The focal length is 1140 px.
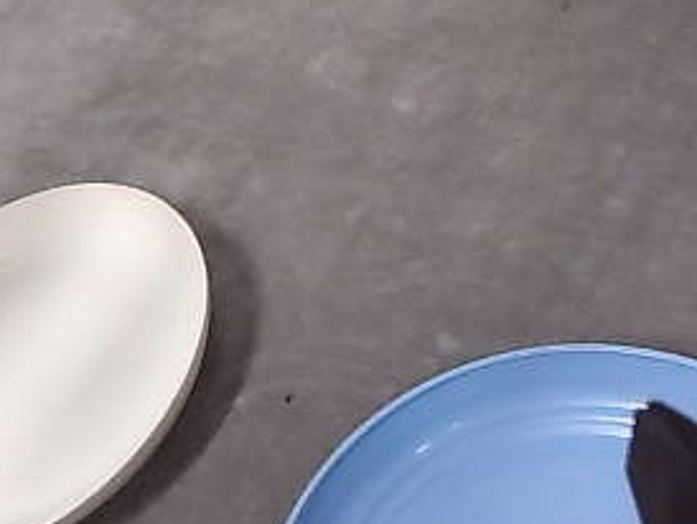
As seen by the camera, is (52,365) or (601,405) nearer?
(601,405)

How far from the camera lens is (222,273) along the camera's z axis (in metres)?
0.530

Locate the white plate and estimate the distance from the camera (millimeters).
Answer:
[16, 370], 532 millimeters

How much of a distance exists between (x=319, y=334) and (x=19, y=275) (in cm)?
17.8

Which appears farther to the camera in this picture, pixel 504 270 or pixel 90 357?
pixel 90 357

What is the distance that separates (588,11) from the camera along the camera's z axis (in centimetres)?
55.9

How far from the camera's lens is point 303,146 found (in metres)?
0.567

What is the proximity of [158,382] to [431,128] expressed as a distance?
0.575 feet

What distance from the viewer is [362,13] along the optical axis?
61.8cm

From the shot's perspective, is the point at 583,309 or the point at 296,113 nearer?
the point at 583,309

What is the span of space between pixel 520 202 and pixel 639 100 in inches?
2.78

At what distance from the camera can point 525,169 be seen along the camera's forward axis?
0.509 metres

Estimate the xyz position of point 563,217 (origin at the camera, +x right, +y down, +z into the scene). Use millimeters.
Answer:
(87, -19, 485)

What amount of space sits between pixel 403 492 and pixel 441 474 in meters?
0.015

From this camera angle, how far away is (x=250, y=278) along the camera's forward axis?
0.522m

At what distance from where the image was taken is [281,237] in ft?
1.747

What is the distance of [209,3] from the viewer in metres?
0.676

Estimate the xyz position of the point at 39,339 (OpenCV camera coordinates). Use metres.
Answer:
(-0.147, 0.038, 0.540)
